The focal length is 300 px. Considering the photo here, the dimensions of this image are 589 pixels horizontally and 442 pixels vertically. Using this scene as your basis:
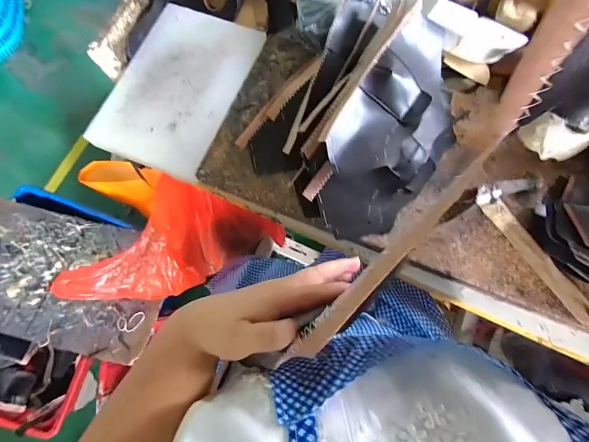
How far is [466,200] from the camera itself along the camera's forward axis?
436 mm

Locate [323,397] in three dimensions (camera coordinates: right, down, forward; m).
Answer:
(0.022, 0.132, 0.232)

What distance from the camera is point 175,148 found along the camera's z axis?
477mm

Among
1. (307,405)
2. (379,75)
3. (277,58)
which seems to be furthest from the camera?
(277,58)

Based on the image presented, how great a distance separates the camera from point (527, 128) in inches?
17.65

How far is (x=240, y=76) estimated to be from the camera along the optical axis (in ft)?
1.676

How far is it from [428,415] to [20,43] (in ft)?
7.799

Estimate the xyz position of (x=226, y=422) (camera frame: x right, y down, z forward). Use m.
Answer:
(-0.049, 0.145, 0.222)

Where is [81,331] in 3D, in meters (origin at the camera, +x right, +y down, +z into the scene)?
(-0.472, 0.243, 0.668)

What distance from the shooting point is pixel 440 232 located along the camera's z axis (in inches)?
17.33

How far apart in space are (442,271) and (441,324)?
12.6cm

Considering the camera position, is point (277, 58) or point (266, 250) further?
point (266, 250)

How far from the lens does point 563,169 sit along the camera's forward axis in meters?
0.473

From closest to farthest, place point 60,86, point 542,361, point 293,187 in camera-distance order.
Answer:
point 293,187
point 542,361
point 60,86

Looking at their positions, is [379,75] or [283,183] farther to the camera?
[283,183]

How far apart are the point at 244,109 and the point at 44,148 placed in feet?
5.440

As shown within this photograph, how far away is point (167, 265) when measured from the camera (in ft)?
2.104

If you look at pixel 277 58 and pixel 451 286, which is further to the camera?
pixel 277 58

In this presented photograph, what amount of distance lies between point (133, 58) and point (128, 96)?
80mm

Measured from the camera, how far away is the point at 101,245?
758mm

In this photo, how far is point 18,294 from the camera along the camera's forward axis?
700 mm

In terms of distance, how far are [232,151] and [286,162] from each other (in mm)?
89

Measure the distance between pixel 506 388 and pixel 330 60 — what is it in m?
0.431
